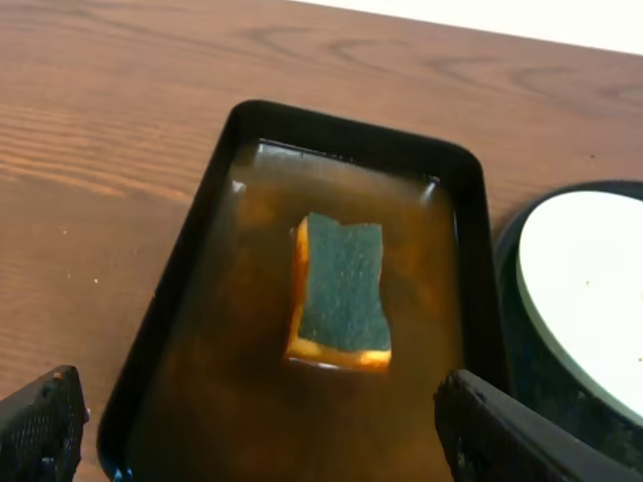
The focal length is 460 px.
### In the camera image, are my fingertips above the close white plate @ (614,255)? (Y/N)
N.

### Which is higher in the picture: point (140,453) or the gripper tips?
The gripper tips.

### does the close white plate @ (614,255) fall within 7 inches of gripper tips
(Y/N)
N.

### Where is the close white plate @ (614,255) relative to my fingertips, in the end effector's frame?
Right: 10.1 inches, down: 3.6 inches, forward: 8.6 inches.

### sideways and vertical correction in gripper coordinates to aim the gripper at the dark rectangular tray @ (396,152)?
Right: 4.1 inches, down: 1.2 inches.

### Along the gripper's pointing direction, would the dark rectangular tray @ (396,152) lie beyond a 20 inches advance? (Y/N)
N.

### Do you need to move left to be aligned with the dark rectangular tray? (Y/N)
N.

